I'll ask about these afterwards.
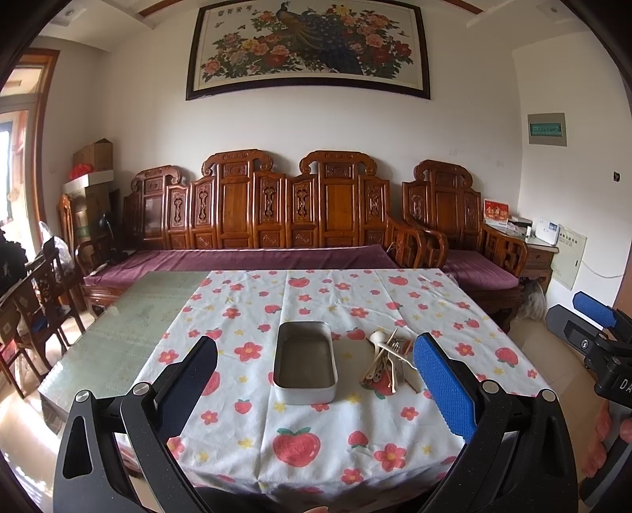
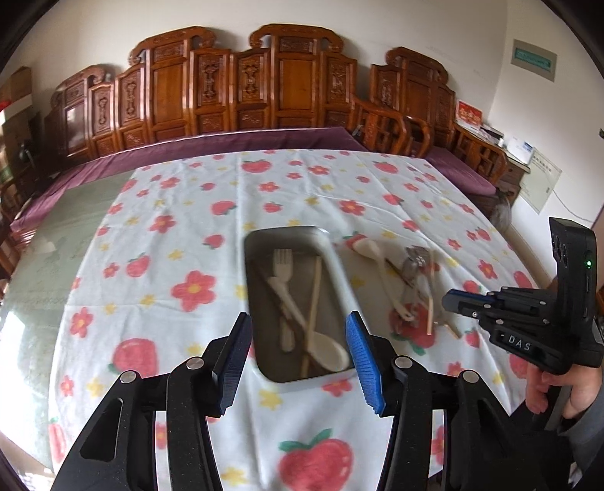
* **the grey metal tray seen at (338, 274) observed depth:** 1.0 ft
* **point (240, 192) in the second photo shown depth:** 1.6 ft
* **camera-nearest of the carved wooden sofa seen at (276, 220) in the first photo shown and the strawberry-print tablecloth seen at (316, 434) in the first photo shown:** the strawberry-print tablecloth
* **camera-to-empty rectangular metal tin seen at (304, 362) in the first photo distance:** 1.7 ft
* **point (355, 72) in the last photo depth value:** 3.5 ft
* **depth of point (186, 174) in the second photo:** 1.8 ft
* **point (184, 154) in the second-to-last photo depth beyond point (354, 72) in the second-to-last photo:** 0.7 ft
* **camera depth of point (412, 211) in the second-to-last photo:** 5.2 ft
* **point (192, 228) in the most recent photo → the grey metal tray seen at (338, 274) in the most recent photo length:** 0.9 ft
